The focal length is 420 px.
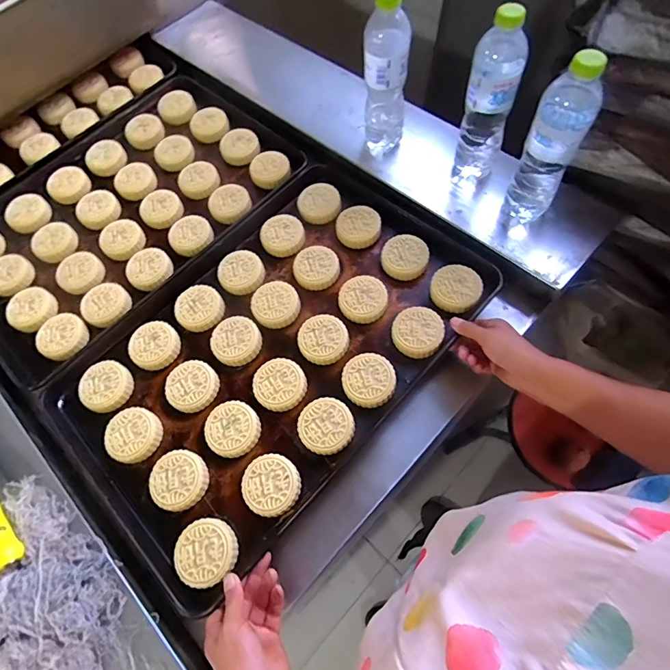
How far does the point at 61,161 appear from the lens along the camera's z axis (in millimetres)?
808

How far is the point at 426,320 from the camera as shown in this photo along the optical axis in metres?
0.587

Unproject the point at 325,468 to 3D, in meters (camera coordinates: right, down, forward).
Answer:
(-0.012, 0.173, 0.538)

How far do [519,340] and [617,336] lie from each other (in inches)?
30.10

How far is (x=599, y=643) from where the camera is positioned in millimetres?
217

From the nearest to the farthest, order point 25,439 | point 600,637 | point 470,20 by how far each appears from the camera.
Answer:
point 600,637, point 25,439, point 470,20

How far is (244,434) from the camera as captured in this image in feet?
1.794

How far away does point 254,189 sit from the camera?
768mm

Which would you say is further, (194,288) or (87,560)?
(194,288)

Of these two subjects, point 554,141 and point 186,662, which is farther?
point 554,141

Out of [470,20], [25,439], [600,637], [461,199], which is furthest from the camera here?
[470,20]

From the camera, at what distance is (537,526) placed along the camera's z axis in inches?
11.44

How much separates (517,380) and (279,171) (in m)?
0.535

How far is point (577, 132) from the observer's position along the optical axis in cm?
48.8

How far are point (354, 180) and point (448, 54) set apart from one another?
87.0 cm

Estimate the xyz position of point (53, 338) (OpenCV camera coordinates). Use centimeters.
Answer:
(-43.2, 0.5, 63.7)

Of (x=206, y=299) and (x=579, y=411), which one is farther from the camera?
(x=206, y=299)

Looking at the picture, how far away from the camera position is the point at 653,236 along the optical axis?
74.4cm

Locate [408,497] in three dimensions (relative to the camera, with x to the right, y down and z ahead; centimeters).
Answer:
(23.7, 52.3, 133.8)

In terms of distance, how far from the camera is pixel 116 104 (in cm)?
86.8

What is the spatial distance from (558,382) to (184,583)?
48.8 cm

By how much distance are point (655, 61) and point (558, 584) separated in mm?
641

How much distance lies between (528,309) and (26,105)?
103.7 centimetres
